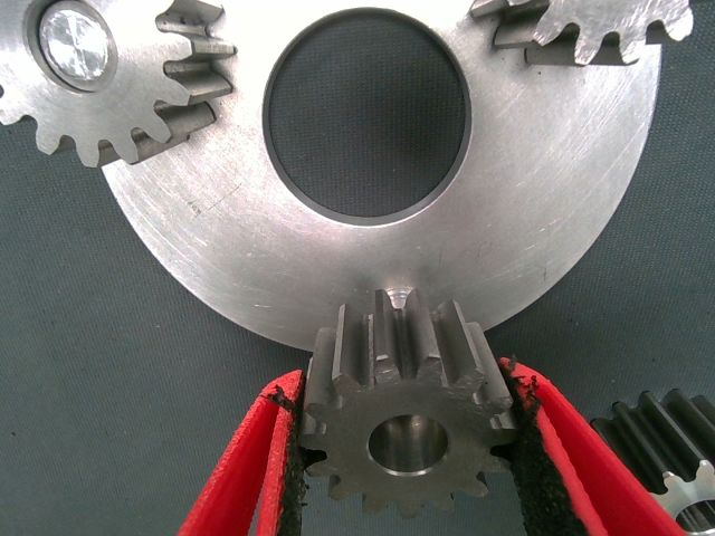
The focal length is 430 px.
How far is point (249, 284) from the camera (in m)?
0.122
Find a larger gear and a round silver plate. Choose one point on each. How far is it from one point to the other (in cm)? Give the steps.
Larger gear: at (408, 399), depth ≈ 7.5 cm
Round silver plate: at (537, 181), depth ≈ 10.9 cm
Gap across the image ≈ 5.8 cm
Depth gap = 10.9 − 7.5 = 3.4 cm
Straight-line distance = √(gap across the image² + depth gap²) = √(5.8² + 3.4²) = 6.7 cm
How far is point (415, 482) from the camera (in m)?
0.083
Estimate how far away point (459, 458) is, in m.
0.080
